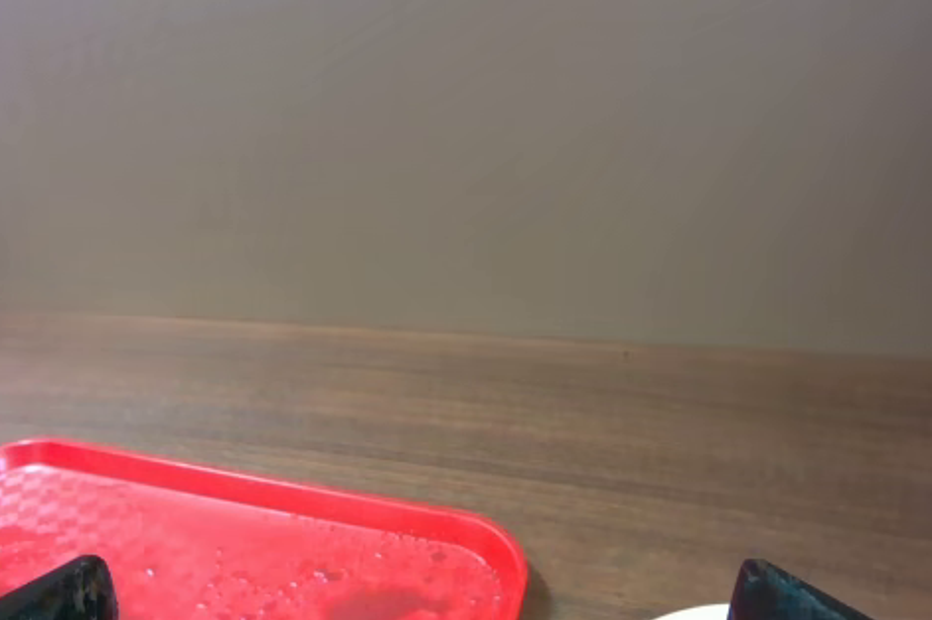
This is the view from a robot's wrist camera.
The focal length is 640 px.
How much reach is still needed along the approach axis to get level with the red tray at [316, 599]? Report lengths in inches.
7.1in
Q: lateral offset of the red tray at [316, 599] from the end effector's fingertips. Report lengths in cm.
Left: 5.7cm
